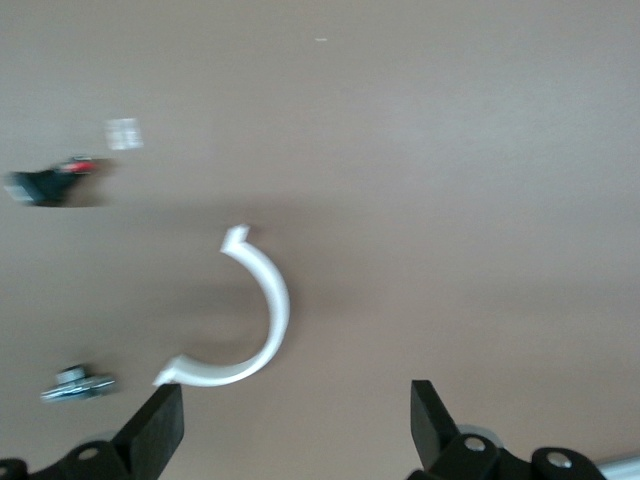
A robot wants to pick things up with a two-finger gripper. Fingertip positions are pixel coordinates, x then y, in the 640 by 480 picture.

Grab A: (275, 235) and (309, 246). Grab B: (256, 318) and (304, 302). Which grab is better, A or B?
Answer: B

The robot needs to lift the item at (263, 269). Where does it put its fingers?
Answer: [[258, 333], [287, 349]]

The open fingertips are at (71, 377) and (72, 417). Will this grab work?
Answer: No

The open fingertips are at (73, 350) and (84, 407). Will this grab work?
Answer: Yes

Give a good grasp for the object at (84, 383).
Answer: [[70, 357], [80, 401]]

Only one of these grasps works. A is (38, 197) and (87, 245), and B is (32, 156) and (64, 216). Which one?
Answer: B

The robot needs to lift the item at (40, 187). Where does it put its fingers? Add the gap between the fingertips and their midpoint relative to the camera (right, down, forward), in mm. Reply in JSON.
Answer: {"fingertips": [[54, 219], [63, 142]], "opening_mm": 78, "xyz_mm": [-262, -62, 381]}

